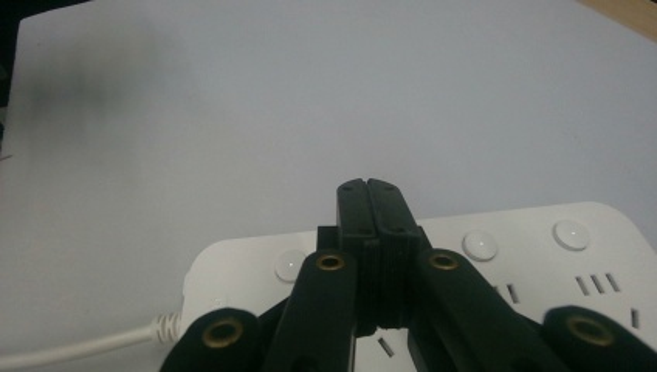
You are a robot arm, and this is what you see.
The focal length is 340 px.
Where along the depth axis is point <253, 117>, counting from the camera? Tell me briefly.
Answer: Along the camera's viewing axis, point <253, 117> is 25.3 cm out.
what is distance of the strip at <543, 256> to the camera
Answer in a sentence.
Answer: The distance from the camera to the strip at <543, 256> is 14.6 cm.
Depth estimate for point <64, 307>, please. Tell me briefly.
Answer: Measured from the camera, point <64, 307> is 17.5 cm away.
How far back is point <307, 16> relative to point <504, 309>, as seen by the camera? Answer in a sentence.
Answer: Along the depth axis, point <307, 16> lies beyond point <504, 309> by 27.6 cm.
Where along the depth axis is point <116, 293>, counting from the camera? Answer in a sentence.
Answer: In this image, the depth of point <116, 293> is roughly 17.8 cm.
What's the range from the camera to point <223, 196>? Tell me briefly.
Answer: Point <223, 196> lies at roughly 21.2 cm from the camera.
